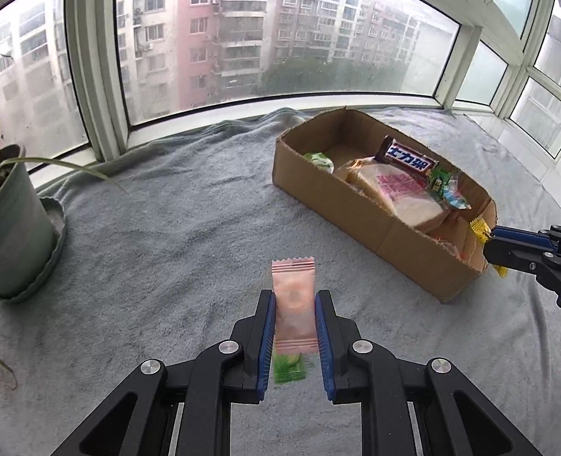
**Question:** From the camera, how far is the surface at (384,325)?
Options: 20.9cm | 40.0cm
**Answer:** 20.9cm

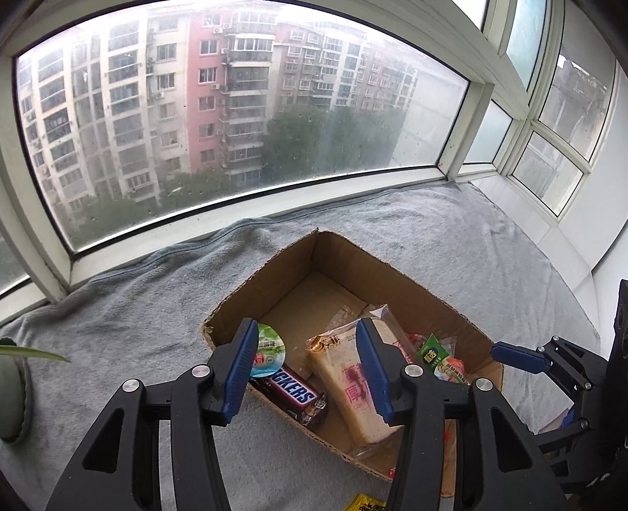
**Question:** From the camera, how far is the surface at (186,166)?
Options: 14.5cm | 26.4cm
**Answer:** 26.4cm

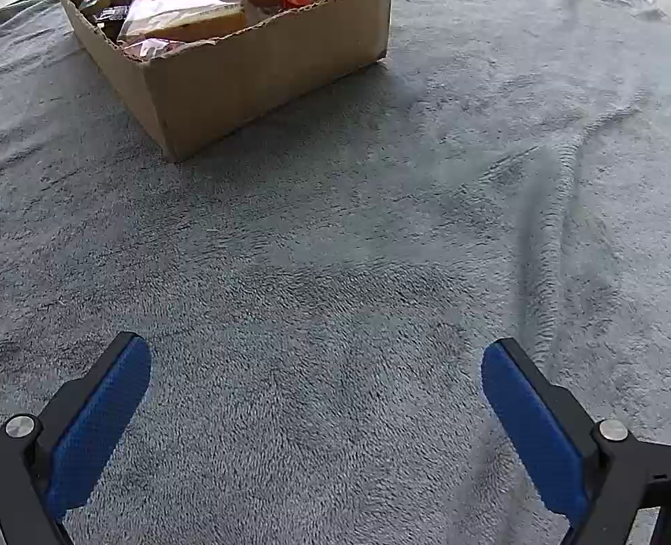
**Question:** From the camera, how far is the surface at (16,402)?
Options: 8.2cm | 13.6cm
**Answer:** 13.6cm

